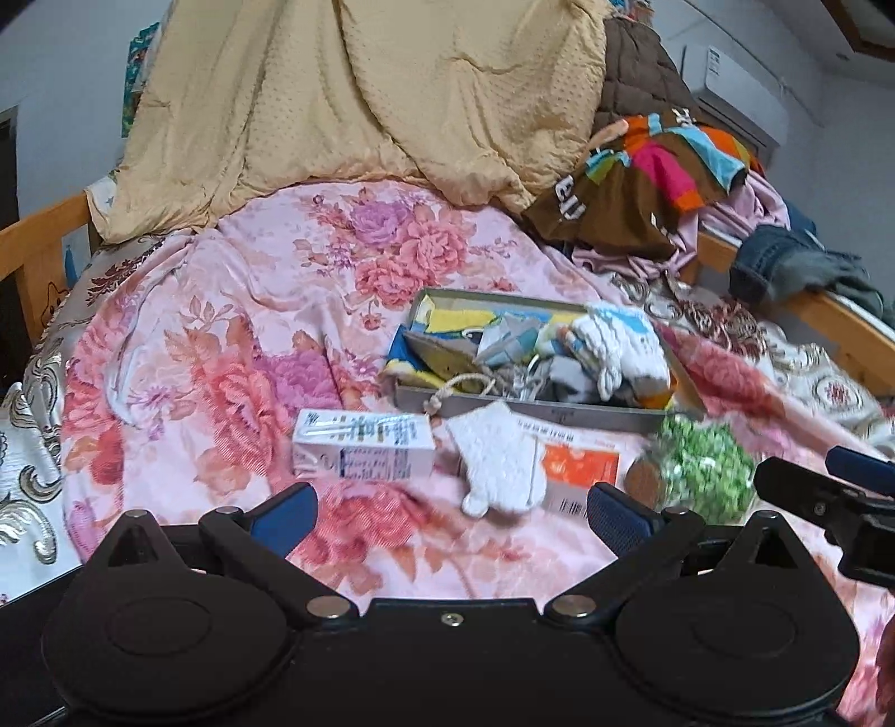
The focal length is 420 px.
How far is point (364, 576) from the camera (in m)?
0.228
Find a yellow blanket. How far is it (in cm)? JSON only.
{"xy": [358, 107], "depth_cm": 80.4}
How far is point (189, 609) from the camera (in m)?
0.050
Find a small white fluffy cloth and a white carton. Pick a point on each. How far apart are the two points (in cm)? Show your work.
Small white fluffy cloth: at (495, 462), depth ≈ 30.4 cm
White carton: at (364, 451), depth ≈ 31.0 cm
Gap across the image ≈ 9.9 cm
Depth gap = 31.0 - 30.4 = 0.6 cm
Distance = √(gap across the image² + depth gap²) = √(9.9² + 0.6²) = 9.9 cm
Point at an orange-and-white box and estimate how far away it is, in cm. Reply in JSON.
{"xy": [579, 467], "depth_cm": 31.8}
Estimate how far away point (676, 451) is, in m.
0.344
